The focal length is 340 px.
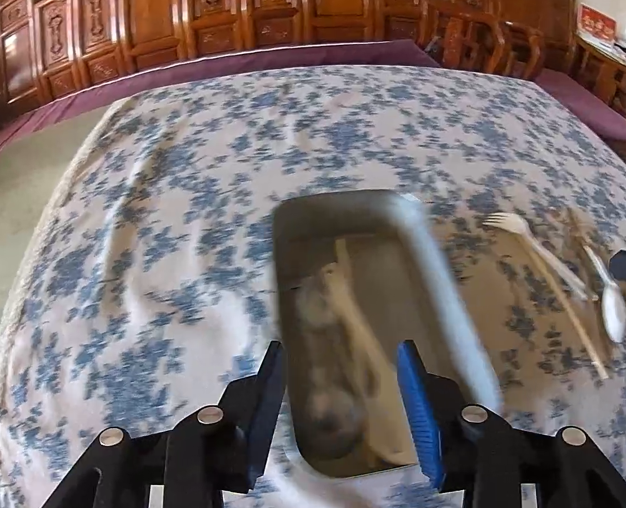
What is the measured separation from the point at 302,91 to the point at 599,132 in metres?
1.014

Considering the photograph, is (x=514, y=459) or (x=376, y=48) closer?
(x=514, y=459)

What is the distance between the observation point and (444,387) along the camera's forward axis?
0.091 m

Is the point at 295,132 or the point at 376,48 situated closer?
the point at 295,132

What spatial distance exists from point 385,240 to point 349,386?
0.465ft

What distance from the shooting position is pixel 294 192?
36.3cm

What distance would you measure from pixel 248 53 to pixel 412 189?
0.994 meters

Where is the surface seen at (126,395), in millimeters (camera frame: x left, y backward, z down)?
(148, -223, 108)

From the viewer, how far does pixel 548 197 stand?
14.17 inches

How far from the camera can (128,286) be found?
0.288 m

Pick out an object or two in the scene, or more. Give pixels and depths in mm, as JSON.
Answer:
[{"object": "metal spoon", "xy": [326, 403], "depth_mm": 216}, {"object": "metal tray", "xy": [421, 242], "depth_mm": 270}, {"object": "white plastic fork", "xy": [516, 224], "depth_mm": 299}, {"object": "floral tablecloth", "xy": [149, 231], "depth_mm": 333}]

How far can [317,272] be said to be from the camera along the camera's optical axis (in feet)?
0.942

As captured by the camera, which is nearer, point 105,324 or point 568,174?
point 105,324

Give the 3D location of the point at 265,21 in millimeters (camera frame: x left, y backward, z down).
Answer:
(195, -1042, -854)

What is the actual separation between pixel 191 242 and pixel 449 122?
0.406 metres

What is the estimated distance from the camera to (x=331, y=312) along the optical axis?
25.4 centimetres

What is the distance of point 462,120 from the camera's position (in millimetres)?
479

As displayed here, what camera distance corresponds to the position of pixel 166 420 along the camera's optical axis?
21.1cm
